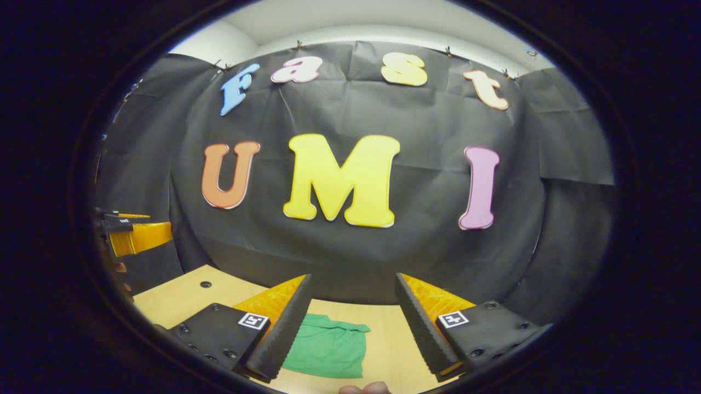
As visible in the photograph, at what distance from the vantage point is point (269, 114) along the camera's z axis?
21.54 inches

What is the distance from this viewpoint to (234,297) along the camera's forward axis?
1.419 ft

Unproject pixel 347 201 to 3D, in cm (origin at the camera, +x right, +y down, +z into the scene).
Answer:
(-1.0, -0.2, 52.2)

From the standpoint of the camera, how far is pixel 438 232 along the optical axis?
1.586ft

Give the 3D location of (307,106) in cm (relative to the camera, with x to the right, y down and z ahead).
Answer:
(-15.8, -39.1, 53.7)

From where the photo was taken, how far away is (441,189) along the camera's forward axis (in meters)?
0.480

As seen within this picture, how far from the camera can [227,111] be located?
53.5cm

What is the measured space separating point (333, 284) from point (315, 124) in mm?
626

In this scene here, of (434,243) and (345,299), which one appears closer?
(434,243)

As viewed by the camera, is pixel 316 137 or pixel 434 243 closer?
pixel 434 243

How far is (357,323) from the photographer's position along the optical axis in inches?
17.04

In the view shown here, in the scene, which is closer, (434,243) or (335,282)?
(434,243)

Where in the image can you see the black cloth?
[569,218]

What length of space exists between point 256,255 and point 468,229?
2.439 feet

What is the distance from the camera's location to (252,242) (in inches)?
21.58

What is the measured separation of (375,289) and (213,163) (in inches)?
32.77

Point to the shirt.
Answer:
[329, 351]

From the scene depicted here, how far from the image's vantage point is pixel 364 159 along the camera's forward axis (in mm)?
513

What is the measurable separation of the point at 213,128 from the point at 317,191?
0.617 meters
